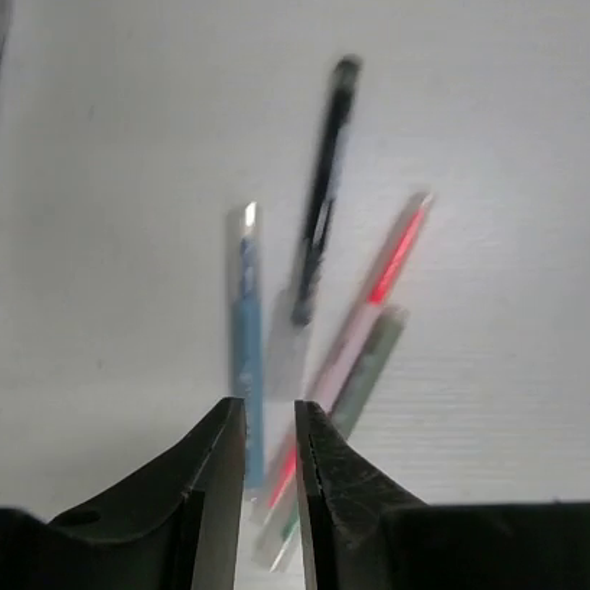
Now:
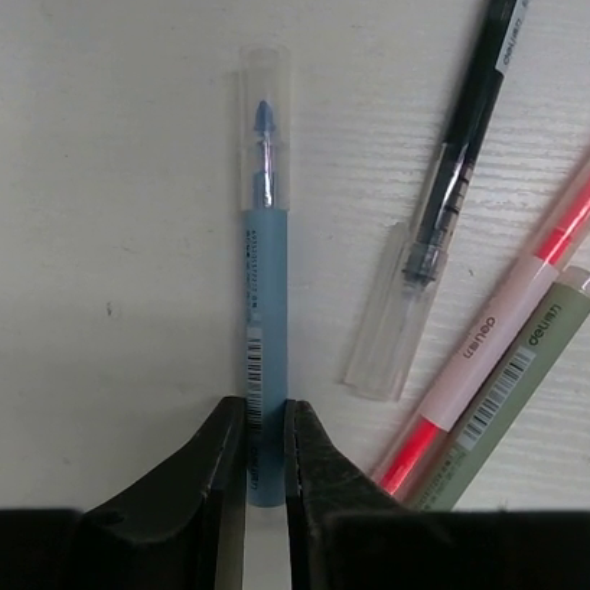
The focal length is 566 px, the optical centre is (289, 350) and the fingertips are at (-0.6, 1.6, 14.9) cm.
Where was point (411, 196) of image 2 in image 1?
[289, 271]
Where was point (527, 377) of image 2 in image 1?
[370, 375]
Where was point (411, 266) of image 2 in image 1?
[296, 314]
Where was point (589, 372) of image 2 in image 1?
[408, 368]
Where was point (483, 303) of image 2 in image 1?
[340, 333]
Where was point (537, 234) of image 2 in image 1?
[366, 287]
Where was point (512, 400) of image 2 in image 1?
[363, 390]
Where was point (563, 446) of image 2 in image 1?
[401, 415]
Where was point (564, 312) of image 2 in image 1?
[388, 332]
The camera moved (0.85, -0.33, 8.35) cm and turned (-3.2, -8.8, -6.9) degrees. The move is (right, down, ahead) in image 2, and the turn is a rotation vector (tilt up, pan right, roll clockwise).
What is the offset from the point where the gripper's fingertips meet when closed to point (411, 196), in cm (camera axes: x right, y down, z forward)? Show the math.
Match in image 1: (289, 271)
Lens distortion: small
Without the rotation = (289, 271) rotated by (3.2, 8.8, 6.9) degrees = (389, 243)
Shift in y = 243 - 196 = 47 px
Pixels from centre = 243 - 350 = -107 px
Depth = (focal length * move down - pixels from centre * move ahead) / shift = (566 * (-0.33) - (-107) * 8.35) / 47 = (-186.78 - (-893.45)) / 47 = 706.67 / 47 = 15.0 cm
Right of the camera = (x - centre x) * depth / focal length = (411 - 289) * 15.0 / 566 = 3.2 cm
Down from the camera = (y - centre y) * depth / focal length = (196 - 350) * 15.0 / 566 = -4.1 cm
From the fingertips = (right, down, depth) - fingertips = (3.2, -4.1, 15.0) - (-0.6, 1.6, 14.9) = (3.8, -5.7, 0.1) cm
Between the fingers? no
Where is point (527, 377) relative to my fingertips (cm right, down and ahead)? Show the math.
Match in image 1: (370, 375)
Lens distortion: small
Without the rotation = (370, 375) rotated by (3.2, 8.8, 6.9) degrees = (459, 359)
Shift in x = 459 - 527 = -68 px
Pixels from centre = 459 - 289 = 170 px
Depth = (focal length * move right - pixels from centre * move ahead) / shift = (566 * 0.85 - 170 * 8.35) / (-68) = (481.1 - 1419.5) / (-68) = -938.4 / (-68) = 13.8 cm
Right of the camera = (x - centre x) * depth / focal length = (527 - 289) * 13.8 / 566 = 5.8 cm
Down from the camera = (y - centre y) * depth / focal length = (377 - 350) * 13.8 / 566 = 0.7 cm
From the fingertips = (right, down, depth) - fingertips = (5.8, 0.7, 13.8) - (-0.6, 1.6, 14.9) = (6.4, -0.9, -1.1) cm
Between the fingers? no
